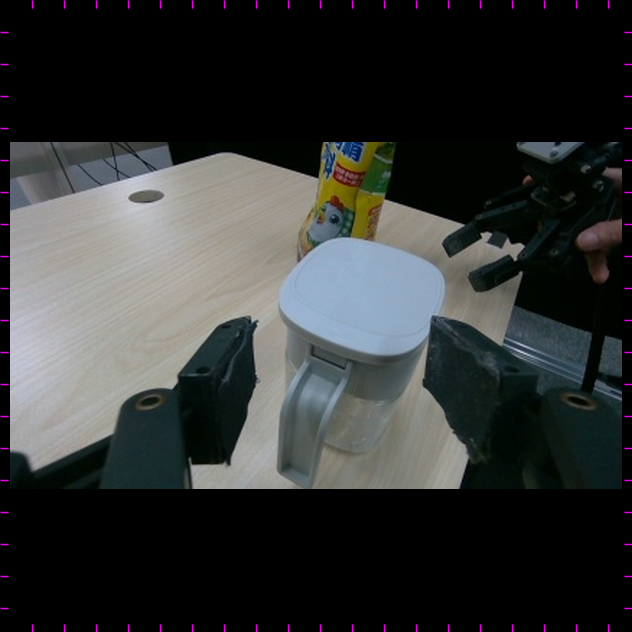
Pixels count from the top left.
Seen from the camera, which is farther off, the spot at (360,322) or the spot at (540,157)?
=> My answer is the spot at (540,157).
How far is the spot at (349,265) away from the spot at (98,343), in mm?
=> I get 226 millimeters.
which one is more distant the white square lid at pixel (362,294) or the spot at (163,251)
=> Farther: the spot at (163,251)
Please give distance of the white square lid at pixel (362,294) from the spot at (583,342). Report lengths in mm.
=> Roughly 1539 millimeters in a straight line.
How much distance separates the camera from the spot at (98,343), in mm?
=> Depth: 260 millimeters.
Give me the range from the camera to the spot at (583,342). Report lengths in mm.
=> About 1259 millimeters.
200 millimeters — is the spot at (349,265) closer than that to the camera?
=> Yep
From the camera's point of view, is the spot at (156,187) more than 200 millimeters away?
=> Yep
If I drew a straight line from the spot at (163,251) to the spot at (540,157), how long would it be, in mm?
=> Approximately 386 millimeters.
